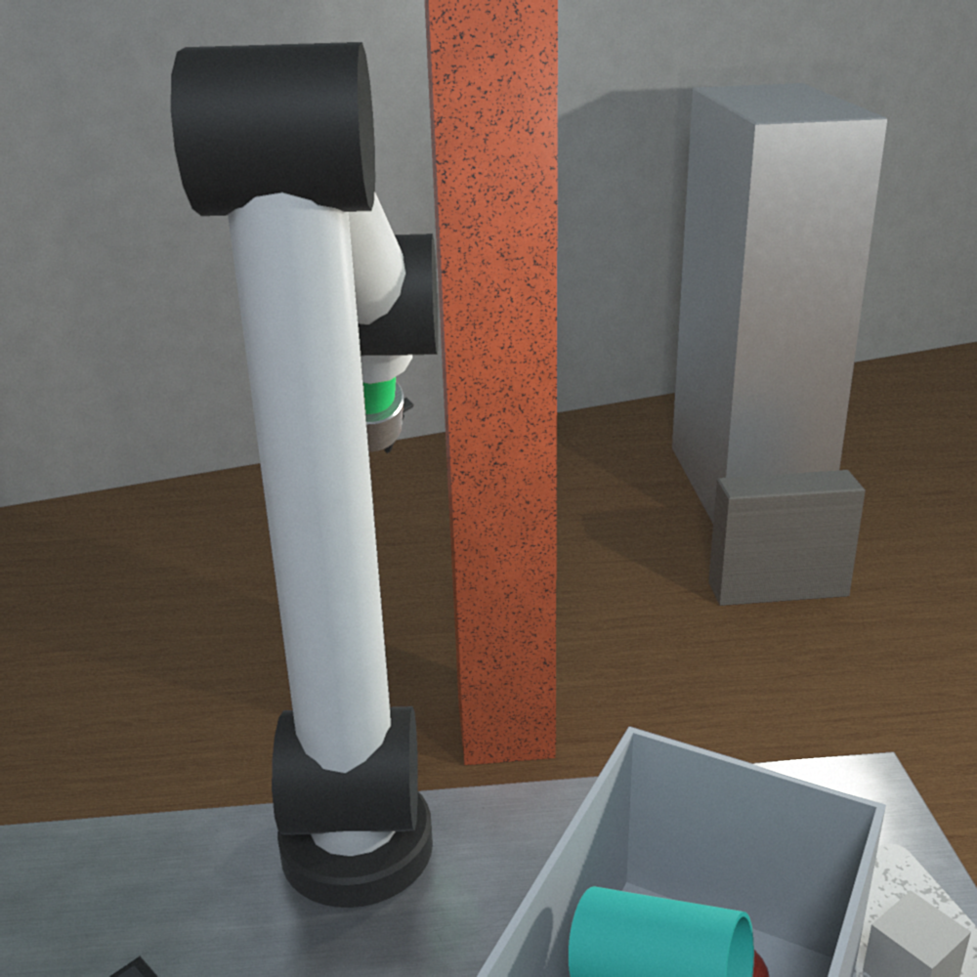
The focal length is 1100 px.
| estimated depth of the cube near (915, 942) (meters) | 0.84 |
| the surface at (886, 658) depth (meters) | 2.49 |
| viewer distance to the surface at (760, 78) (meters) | 3.46 |
